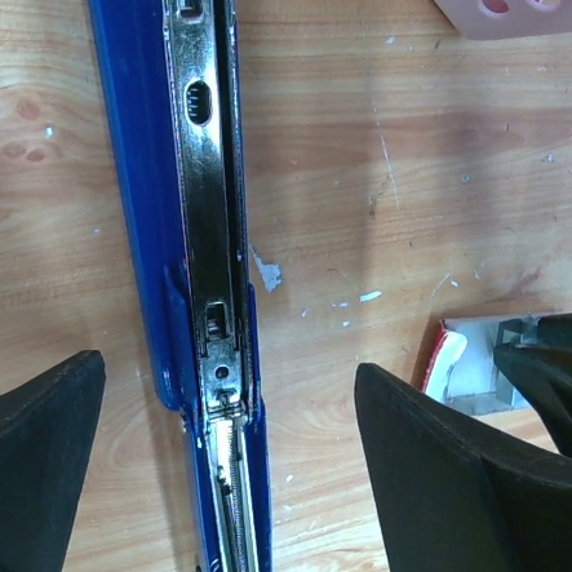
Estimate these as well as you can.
Q1. Please report the distance between the fingertips and the blue stapler near (165, 45). I need it in inches. Round it.
A1. 3 inches

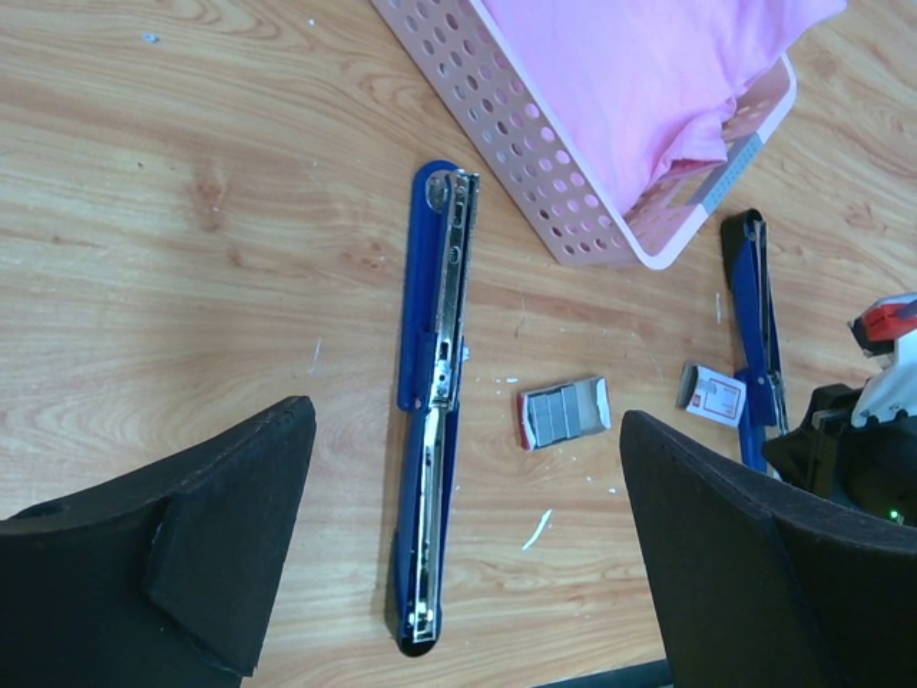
Q2. Please report the distance between the fingertips and the blue stapler near (444, 197). I need it in inches. Round it.
A2. 8 inches

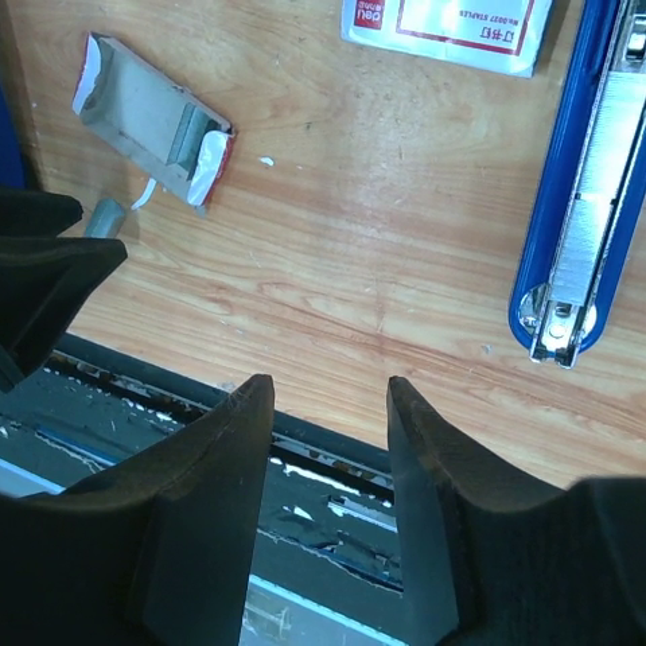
Q3. Please report the distance between the fingertips and the blue stapler near (631, 50). I need it in inches. Round it.
A3. 5 inches

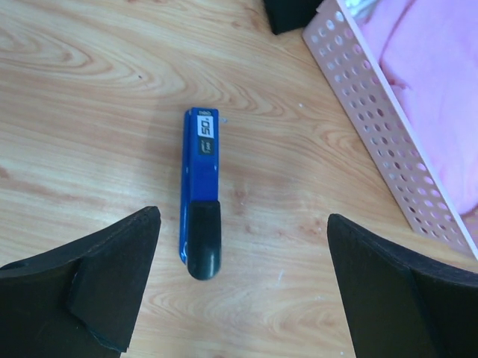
Q4. Please report the distance between the fingertips and the blue stapler near (199, 230). I need it in inches. Round it.
A4. 4 inches

